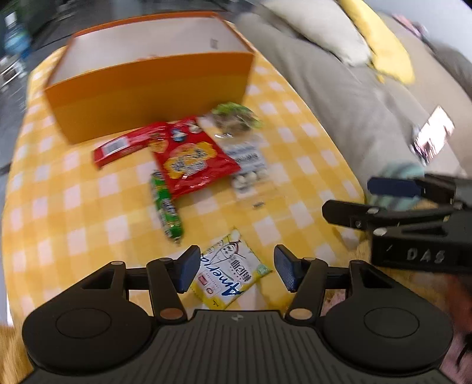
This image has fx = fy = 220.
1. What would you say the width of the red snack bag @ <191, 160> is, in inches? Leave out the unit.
3.0
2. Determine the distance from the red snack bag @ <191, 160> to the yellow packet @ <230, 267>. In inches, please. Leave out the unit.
5.3
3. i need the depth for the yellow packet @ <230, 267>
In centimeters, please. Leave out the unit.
24.1
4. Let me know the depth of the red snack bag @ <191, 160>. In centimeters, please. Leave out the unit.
26.2
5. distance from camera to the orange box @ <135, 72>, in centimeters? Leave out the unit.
21.8
